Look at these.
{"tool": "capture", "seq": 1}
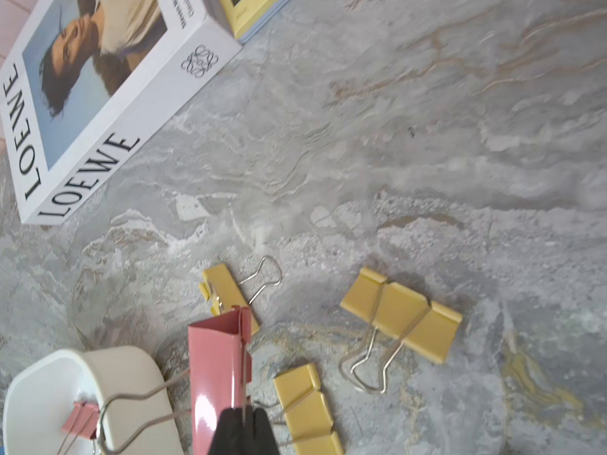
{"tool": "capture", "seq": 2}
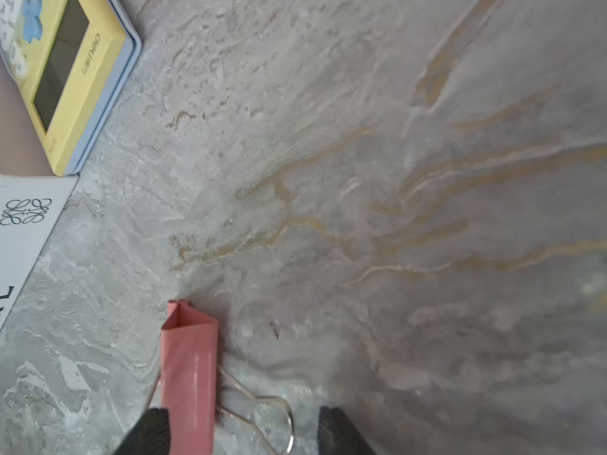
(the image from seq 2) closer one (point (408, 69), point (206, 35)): Point (408, 69).
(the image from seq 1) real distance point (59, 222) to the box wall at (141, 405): 22.5 centimetres.
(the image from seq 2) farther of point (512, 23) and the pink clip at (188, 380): The pink clip at (188, 380).
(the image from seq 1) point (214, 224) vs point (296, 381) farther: Point (214, 224).
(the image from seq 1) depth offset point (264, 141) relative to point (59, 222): -9.3 centimetres.
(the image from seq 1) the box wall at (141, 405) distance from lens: 21.3 centimetres.
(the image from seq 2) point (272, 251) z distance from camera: 10.8 centimetres.
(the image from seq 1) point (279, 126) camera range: 22.3 centimetres.
